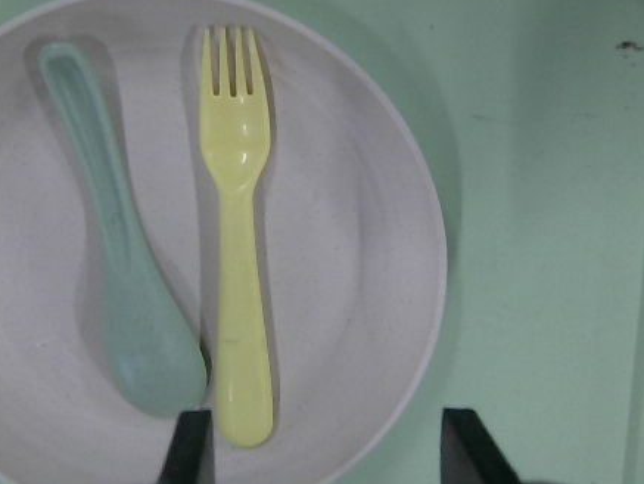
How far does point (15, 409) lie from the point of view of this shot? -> 0.253 m.
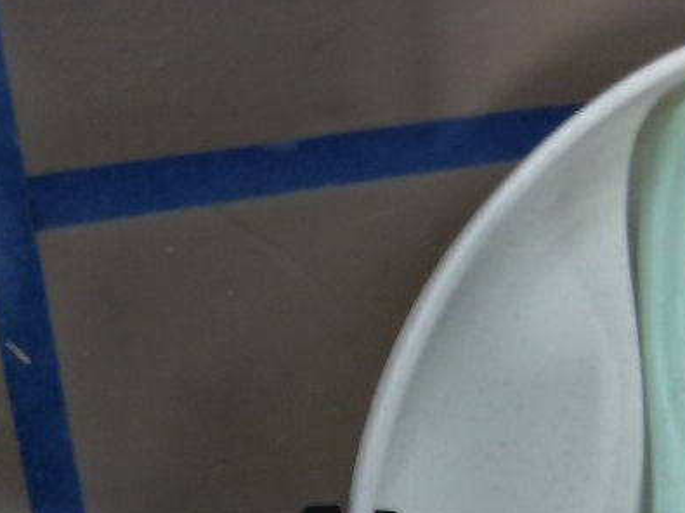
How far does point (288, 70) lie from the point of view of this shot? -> 0.165 m.
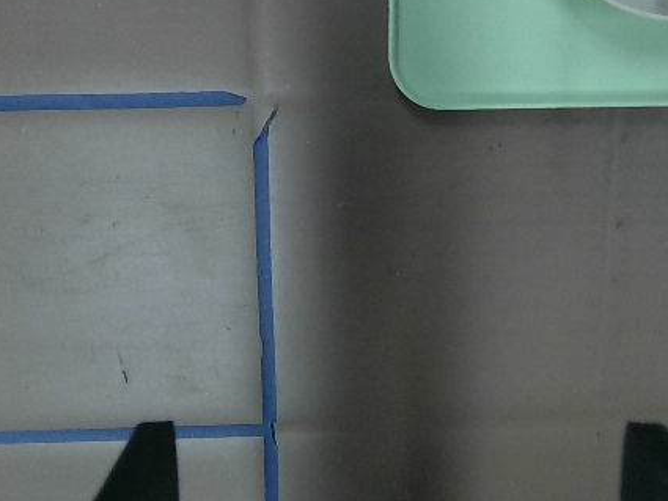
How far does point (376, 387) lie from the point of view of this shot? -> 0.530 m.
